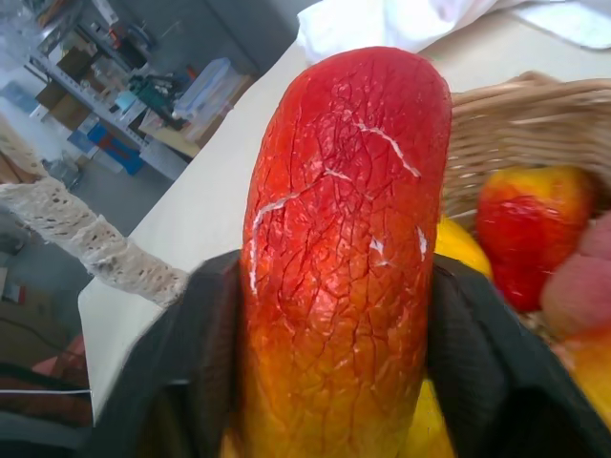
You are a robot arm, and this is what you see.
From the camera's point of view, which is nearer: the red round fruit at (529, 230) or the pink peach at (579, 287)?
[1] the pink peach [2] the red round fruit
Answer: 1
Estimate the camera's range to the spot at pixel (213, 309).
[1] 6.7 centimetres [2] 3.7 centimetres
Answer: 1
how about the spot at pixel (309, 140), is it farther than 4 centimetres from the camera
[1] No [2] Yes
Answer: 2
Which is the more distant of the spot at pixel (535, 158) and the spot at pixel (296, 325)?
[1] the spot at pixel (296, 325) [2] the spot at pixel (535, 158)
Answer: 2
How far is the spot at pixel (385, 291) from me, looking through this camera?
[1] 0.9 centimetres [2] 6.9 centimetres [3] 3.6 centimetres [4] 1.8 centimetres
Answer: 2
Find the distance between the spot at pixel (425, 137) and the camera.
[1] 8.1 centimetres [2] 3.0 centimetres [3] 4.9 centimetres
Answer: 1
